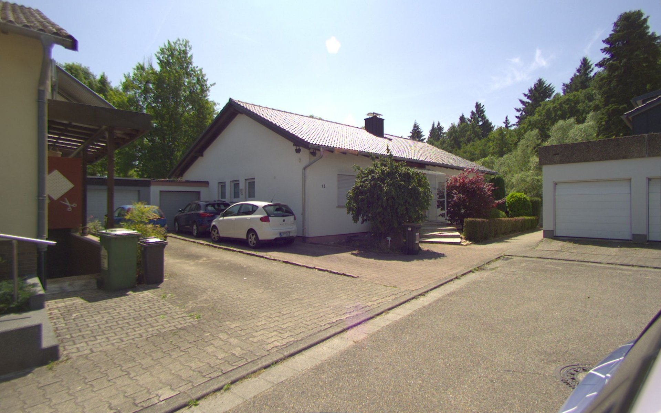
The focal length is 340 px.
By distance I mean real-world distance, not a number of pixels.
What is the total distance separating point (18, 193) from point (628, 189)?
1695 cm

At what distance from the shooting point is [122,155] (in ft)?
96.5

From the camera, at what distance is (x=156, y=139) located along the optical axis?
3563cm

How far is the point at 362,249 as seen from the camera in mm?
11191

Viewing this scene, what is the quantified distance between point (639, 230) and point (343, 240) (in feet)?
33.8

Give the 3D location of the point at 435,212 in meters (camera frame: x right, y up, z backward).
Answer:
(6.22, -0.53, -19.43)

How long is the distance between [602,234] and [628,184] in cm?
188

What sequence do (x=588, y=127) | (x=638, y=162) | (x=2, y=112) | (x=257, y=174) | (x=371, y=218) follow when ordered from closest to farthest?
(x=2, y=112) → (x=371, y=218) → (x=638, y=162) → (x=257, y=174) → (x=588, y=127)

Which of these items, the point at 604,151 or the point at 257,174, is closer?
the point at 604,151

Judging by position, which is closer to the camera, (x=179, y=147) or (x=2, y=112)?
(x=2, y=112)

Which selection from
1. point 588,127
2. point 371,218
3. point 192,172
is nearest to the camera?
point 371,218

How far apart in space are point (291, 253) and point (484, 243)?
7.63 metres

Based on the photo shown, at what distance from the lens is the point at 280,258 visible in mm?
9318

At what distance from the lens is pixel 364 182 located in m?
11.0

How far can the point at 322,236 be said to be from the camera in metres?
13.5

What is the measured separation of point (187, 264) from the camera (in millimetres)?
8795

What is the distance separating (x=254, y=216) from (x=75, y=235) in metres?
5.42

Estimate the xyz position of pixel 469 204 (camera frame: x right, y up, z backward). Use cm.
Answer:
(696, -8, -1661)

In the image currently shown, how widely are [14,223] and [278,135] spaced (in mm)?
10001

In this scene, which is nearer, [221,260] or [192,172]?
[221,260]

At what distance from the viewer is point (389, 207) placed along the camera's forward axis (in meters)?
10.5

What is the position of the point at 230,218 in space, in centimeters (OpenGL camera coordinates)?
(-354, -55, -1267)

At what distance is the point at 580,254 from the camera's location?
10.00m
